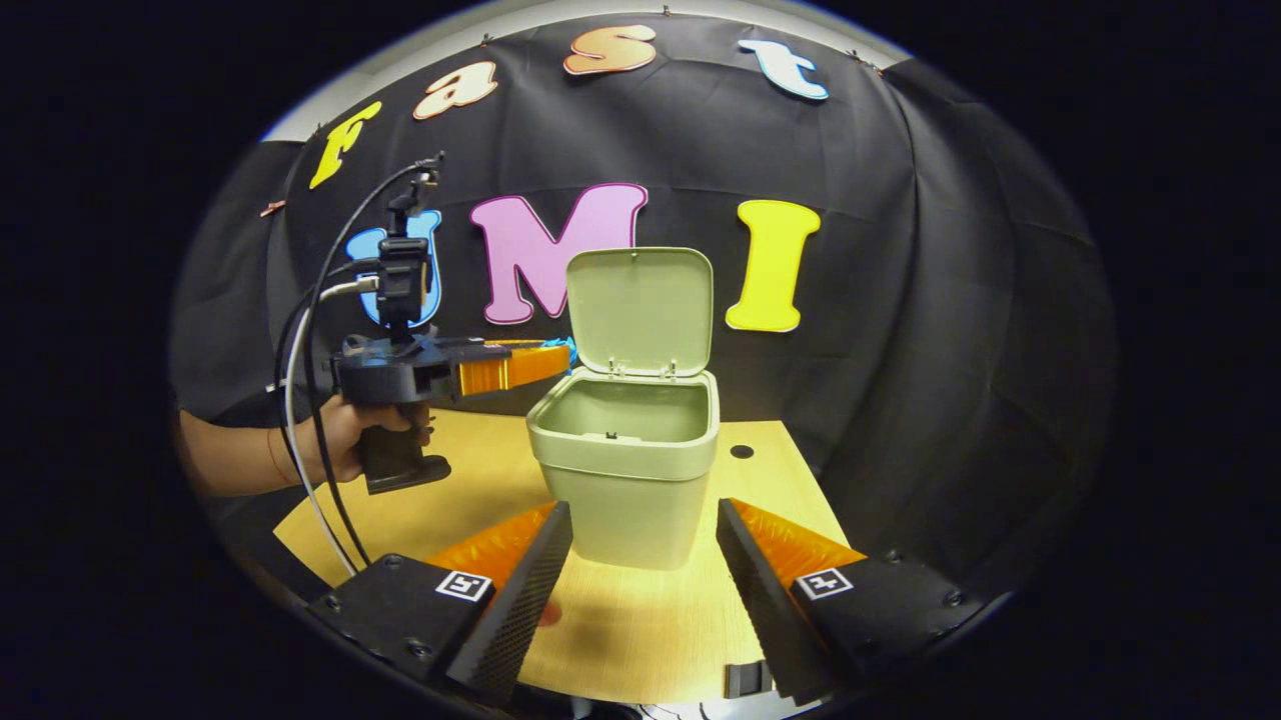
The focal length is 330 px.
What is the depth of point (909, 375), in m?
0.527
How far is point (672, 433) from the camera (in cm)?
51.3
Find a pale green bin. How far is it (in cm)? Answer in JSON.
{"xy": [624, 421], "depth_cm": 51.8}
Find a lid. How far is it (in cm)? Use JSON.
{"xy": [637, 286], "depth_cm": 39.7}
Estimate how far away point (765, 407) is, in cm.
73.8
